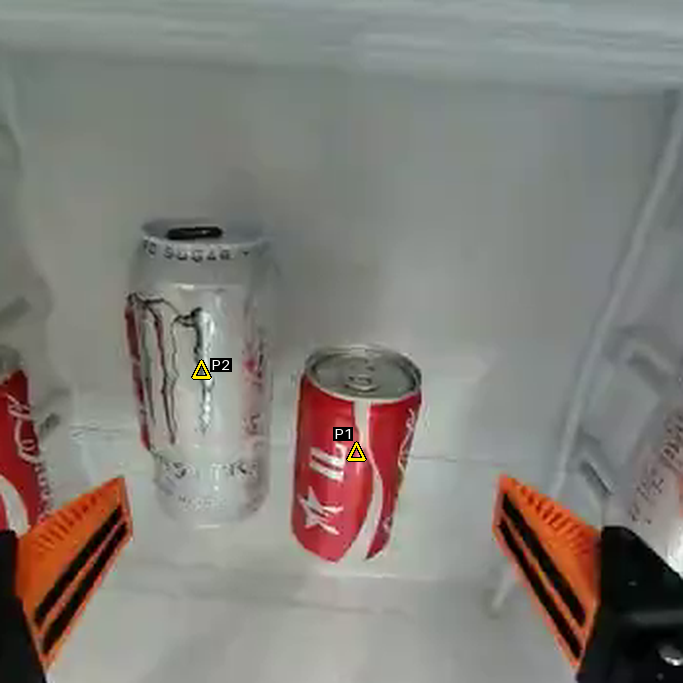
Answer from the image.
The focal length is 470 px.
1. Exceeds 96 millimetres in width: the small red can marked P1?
No
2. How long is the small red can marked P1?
101 millimetres
